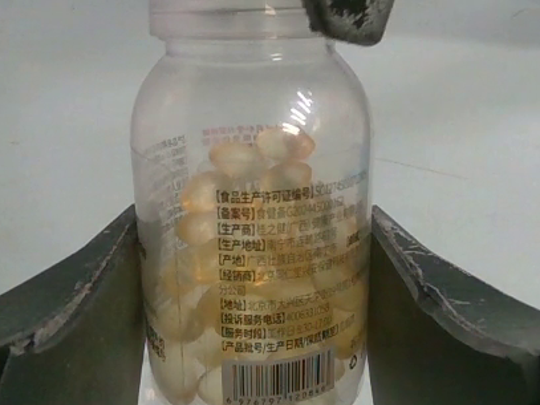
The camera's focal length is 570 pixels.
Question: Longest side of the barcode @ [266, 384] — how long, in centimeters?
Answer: Around 2 centimeters long.

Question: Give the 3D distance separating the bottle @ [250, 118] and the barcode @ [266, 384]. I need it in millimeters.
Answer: That's roughly 51 millimeters.

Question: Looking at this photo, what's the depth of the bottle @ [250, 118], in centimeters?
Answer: Estimated at 10 centimeters.

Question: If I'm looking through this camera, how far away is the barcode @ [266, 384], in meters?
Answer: It's 0.11 meters away.

